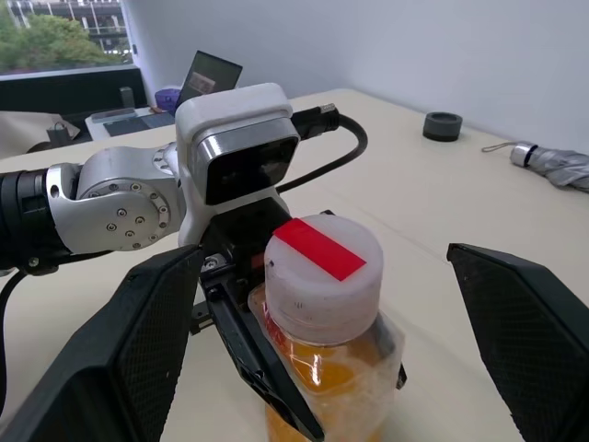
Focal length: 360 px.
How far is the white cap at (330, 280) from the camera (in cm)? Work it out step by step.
True size ~ 3.9 cm
Endpoints: (266, 273), (380, 286)
Size in pixels = sqrt((380 - 266)**2 + (286 - 273)**2) = 115 px
Depth = focal length * true size / size in pixels = 360 * 3.9 / 115 = 12.2 cm
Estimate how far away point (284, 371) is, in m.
0.129
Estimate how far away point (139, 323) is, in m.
0.063
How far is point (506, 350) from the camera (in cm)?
7.6
